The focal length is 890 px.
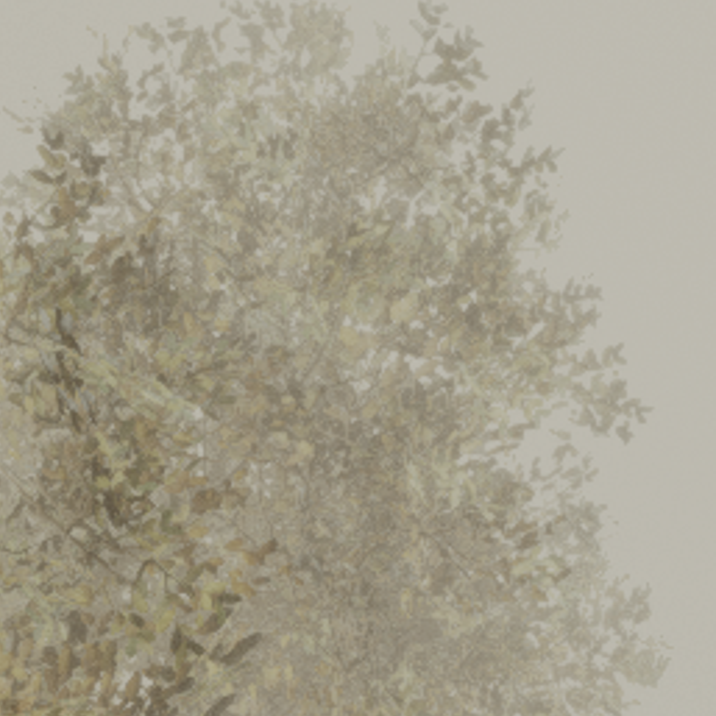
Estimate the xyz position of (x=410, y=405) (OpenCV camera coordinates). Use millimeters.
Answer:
(354, 332, 5903)

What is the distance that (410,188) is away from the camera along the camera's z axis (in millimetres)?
7486

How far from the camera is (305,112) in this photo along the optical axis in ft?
24.6

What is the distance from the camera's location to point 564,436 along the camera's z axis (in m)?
7.12

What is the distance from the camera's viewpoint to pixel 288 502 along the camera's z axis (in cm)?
653

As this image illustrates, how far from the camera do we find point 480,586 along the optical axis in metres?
7.90

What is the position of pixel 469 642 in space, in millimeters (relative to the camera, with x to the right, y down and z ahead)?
(1030, 2625, 7881)

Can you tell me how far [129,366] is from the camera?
505 centimetres

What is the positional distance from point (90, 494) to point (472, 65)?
313 cm

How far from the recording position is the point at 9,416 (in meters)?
4.53

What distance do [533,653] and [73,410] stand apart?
4.78 m

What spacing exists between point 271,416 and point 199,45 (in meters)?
2.89

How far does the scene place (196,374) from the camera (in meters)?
4.54

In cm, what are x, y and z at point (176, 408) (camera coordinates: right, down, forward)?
(-89, 27, 454)

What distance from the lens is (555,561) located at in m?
5.39
